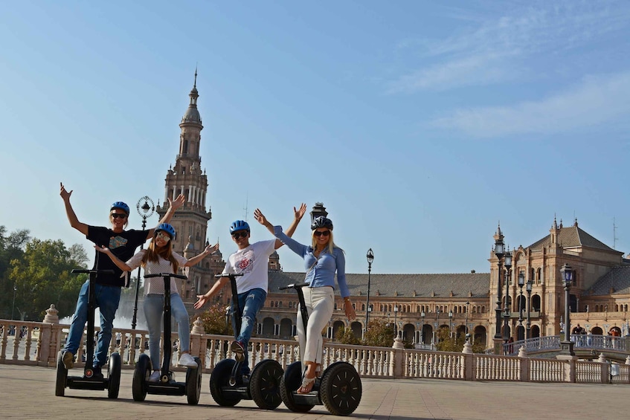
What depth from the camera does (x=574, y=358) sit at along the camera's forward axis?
3272cm

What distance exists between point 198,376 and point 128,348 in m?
14.1

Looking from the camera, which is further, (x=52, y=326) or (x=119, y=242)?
(x=52, y=326)

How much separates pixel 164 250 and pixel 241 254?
0.89 meters

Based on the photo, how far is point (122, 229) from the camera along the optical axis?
29.2 ft

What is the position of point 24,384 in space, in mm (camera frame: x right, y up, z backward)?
(-3849, -2319, -10391)

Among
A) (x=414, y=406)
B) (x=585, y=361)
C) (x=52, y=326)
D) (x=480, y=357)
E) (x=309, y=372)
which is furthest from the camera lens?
(x=585, y=361)

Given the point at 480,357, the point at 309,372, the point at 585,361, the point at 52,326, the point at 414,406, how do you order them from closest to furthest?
1. the point at 309,372
2. the point at 414,406
3. the point at 52,326
4. the point at 480,357
5. the point at 585,361

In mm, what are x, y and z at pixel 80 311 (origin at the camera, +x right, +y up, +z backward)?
(-2519, -1096, -8422)

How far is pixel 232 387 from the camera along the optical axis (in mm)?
8406

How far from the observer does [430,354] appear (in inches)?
983

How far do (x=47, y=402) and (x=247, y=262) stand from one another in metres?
2.53

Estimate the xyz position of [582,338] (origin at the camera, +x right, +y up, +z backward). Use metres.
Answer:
(17.35, -8.34, -50.75)

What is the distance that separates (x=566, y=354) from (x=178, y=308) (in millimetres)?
29968

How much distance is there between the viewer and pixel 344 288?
325 inches

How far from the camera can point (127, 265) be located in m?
8.36

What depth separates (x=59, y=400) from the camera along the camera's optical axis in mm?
7898

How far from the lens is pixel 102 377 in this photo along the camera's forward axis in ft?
27.4

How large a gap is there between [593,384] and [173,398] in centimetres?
2583

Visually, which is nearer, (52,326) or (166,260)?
(166,260)

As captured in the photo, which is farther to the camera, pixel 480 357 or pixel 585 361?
pixel 585 361

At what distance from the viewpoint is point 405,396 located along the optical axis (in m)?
13.5

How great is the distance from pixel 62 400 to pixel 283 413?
223 centimetres
